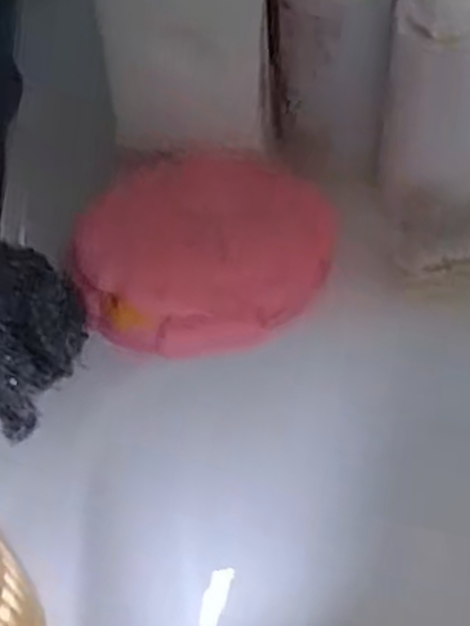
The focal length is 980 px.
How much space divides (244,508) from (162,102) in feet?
0.66

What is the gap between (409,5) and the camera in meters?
0.41

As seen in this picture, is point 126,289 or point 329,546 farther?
point 329,546

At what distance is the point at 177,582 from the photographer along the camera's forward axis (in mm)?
490

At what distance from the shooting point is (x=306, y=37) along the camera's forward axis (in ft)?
1.45

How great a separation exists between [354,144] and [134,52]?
109 mm

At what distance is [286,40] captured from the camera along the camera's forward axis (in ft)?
1.47

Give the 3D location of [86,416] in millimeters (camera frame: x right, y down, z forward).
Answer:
(-72, 50, 473)

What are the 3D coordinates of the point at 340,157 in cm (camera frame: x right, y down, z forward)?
(4.9, -7.3, 46.6)

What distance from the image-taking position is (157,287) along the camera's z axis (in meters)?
0.45

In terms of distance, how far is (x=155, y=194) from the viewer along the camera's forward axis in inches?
17.96

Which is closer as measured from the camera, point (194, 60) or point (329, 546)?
point (194, 60)

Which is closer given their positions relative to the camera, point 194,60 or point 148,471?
point 194,60

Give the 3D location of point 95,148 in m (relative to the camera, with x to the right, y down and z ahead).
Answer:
(-0.073, -0.087, 0.523)

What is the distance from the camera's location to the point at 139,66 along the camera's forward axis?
0.44m

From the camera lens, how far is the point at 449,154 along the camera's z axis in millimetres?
459

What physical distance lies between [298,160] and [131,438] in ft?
0.51

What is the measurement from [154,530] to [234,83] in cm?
22.0

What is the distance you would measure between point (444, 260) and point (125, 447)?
7.08 inches

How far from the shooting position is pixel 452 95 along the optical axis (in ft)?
1.45

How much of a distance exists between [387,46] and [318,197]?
0.08m
